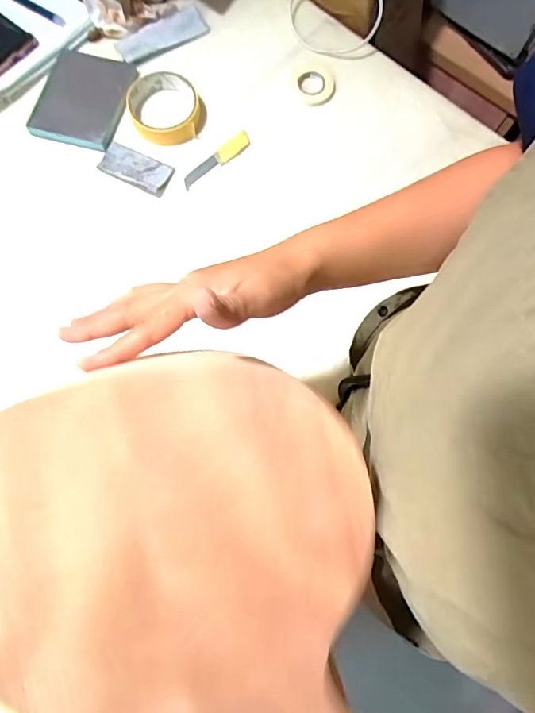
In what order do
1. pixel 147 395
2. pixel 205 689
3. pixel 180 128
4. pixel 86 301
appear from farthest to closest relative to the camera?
pixel 86 301 > pixel 180 128 > pixel 205 689 > pixel 147 395

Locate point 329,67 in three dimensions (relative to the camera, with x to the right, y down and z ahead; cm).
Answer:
(7.7, -35.8, 56.2)

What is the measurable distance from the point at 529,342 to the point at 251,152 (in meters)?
0.470

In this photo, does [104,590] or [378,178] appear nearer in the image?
[104,590]

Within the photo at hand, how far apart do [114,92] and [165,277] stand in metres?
0.227

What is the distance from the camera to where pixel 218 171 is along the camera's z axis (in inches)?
21.46

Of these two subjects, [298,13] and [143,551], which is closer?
[143,551]

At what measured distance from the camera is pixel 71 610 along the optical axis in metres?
0.227

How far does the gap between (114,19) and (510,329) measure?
0.635 m

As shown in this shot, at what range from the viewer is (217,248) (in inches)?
22.70

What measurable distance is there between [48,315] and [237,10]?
458mm

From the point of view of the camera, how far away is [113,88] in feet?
1.808

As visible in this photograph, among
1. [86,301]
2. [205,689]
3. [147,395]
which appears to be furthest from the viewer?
[86,301]

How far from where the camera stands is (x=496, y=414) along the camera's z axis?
167 millimetres

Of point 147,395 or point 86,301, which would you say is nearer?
point 147,395

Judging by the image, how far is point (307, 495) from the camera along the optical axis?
0.767 feet

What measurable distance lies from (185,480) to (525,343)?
16.1cm

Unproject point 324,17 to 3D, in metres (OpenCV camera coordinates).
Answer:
(0.073, -0.437, 0.585)

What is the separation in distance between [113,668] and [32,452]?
0.397 feet

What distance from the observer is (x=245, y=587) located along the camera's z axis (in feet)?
0.785

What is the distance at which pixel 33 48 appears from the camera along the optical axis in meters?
0.563

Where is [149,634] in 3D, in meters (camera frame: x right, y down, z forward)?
(-0.061, 0.144, 0.235)

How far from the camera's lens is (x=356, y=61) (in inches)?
22.28
